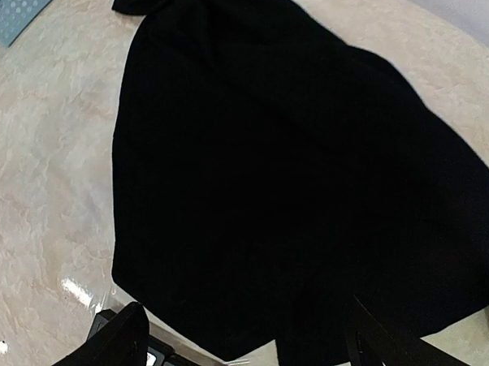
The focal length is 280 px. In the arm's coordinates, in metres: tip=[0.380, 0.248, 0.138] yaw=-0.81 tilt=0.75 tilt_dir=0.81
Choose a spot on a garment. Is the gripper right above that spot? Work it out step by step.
Garment: at (289, 181)
Where the gripper would land: (250, 285)
Error right in the image ≈ 0.033 m
Error up in the image ≈ 0.080 m
Image right, in the arm's axes = (cos(yaw), sin(yaw)) = (cos(-0.81), sin(-0.81)) = (0.689, -0.724)
Image up, in the arm's axes = (-sin(yaw), cos(yaw)) = (0.724, 0.689)
Move = error right * image right + error up * image up = 0.033 * (0.689, -0.724) + 0.080 * (0.724, 0.689) = (0.081, 0.031) m
Target = tip + move = (0.380, 0.248) + (0.081, 0.031) = (0.461, 0.279) m
Distance to move = sqrt(0.081^2 + 0.031^2) = 0.087 m
Lined up (within 0.02 m)? 0.087 >= 0.02, so no
